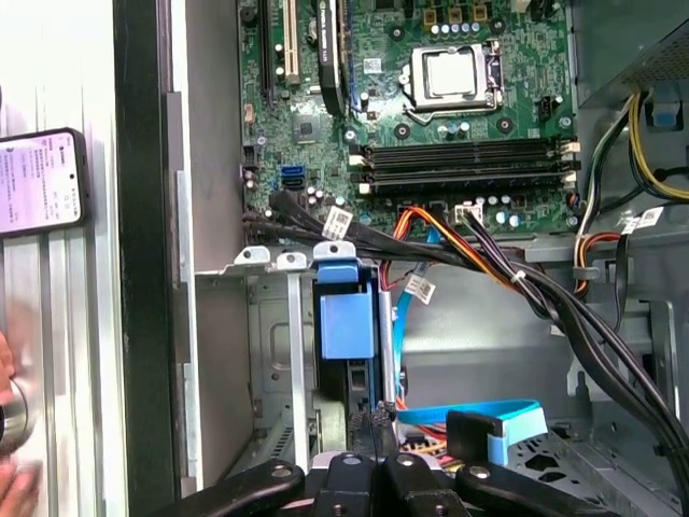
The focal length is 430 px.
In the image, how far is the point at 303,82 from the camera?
32.0 centimetres

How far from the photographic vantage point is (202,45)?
0.825 ft

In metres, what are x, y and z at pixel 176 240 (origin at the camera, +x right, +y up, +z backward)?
(-0.066, 0.009, -0.168)

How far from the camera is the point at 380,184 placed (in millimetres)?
284

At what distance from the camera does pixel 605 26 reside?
0.28 metres

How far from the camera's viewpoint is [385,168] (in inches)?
12.22

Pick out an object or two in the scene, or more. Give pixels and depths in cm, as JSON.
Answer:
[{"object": "phone", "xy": [42, 181], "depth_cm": 33.8}, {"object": "disk", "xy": [347, 357], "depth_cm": 17.4}]

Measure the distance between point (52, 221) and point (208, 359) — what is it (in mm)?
204

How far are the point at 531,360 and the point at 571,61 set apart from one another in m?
0.23

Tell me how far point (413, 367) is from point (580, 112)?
9.08 inches

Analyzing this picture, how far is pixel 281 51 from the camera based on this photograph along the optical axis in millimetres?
313

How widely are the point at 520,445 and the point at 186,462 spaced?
236 millimetres

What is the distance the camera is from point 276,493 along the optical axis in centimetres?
9.8

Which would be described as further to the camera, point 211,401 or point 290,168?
point 290,168

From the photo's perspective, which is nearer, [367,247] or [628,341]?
[367,247]

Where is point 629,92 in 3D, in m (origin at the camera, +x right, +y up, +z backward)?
(0.198, 0.120, -0.292)

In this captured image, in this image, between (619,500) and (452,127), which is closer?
(619,500)

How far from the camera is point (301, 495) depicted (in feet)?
0.34
